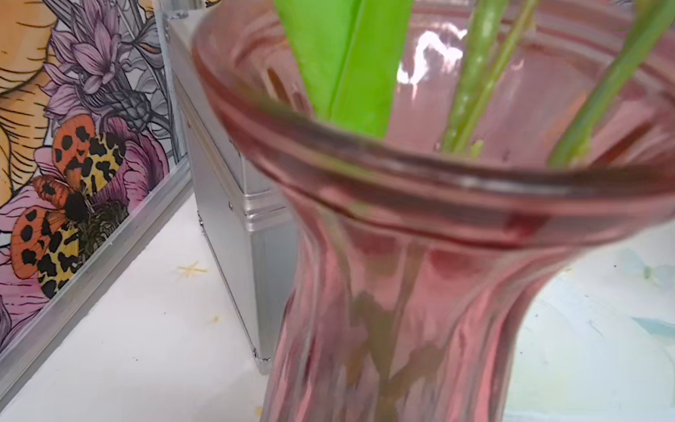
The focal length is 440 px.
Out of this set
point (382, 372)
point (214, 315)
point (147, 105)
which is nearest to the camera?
point (382, 372)

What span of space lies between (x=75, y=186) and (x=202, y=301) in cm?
16.5

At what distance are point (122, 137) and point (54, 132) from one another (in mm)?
83

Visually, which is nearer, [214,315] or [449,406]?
[449,406]

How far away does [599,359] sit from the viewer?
11.53 inches

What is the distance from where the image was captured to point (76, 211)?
1.245 ft

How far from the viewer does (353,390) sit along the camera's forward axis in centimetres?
10.2

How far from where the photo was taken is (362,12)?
0.300 feet

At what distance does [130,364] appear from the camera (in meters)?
0.267

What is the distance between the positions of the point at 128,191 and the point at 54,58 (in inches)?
5.36

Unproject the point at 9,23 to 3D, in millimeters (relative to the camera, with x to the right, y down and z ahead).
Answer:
(-220, -116, 301)

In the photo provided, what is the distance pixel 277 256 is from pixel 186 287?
0.452 feet

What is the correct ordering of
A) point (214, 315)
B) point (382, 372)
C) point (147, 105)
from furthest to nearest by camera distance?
point (147, 105) → point (214, 315) → point (382, 372)

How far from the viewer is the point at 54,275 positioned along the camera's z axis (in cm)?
36.1

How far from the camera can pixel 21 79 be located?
0.315 meters

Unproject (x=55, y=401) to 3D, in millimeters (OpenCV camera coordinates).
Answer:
(-167, 106, 244)

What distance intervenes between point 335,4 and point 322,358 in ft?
0.236

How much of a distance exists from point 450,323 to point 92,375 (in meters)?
0.256

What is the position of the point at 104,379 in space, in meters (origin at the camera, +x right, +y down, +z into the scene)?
(-0.145, 0.098, 0.259)

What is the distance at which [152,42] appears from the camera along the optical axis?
0.456m

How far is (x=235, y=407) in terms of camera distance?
0.249 meters

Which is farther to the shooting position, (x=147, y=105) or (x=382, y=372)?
(x=147, y=105)
